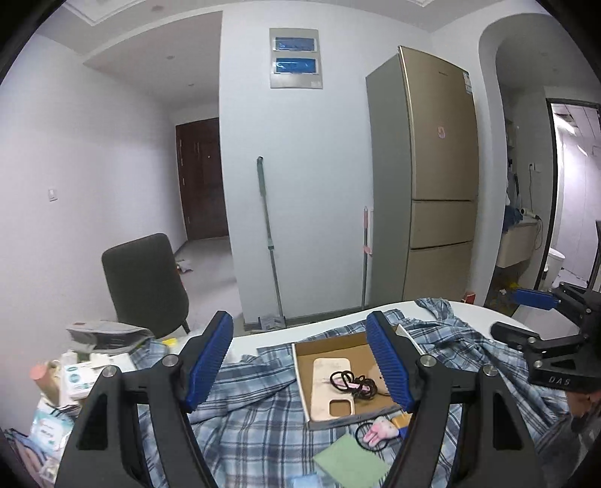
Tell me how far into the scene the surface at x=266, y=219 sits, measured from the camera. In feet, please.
4.6 ft.
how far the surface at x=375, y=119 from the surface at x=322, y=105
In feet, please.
1.1 ft.
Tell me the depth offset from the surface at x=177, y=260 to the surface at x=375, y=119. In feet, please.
-6.2 ft.
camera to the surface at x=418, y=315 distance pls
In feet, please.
1.8 ft.
